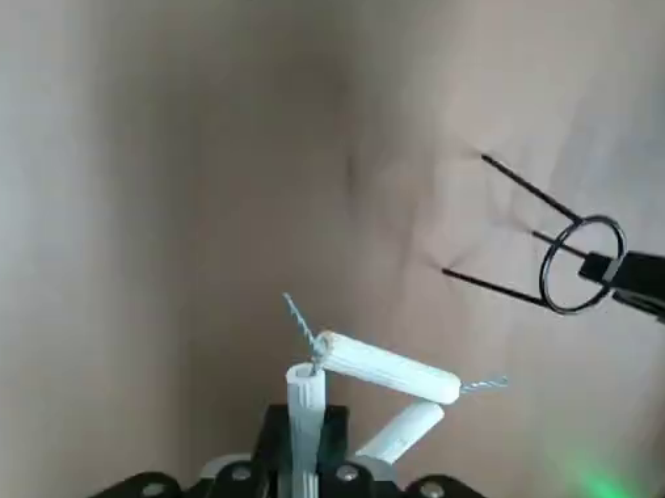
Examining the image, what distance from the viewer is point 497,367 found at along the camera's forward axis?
577 millimetres

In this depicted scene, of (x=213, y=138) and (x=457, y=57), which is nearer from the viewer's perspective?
(x=213, y=138)

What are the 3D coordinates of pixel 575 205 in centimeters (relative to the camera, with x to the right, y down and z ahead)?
(25.4, -4.6, 52.9)

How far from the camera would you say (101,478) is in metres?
0.45

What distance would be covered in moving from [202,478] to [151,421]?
0.37 metres

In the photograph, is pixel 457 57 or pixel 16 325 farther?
pixel 457 57

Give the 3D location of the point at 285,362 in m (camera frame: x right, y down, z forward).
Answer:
(-0.044, 0.106, 0.472)

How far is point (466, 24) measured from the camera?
0.42 meters

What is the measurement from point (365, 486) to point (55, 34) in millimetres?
343

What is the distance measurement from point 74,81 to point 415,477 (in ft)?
1.74

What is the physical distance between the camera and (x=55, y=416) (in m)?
0.41

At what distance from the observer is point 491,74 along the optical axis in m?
0.44

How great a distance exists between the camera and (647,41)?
0.49 m

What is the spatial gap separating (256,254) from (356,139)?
12.6 centimetres

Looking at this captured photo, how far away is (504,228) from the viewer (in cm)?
50.7

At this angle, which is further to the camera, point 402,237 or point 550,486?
point 550,486

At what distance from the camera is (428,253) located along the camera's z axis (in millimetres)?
486

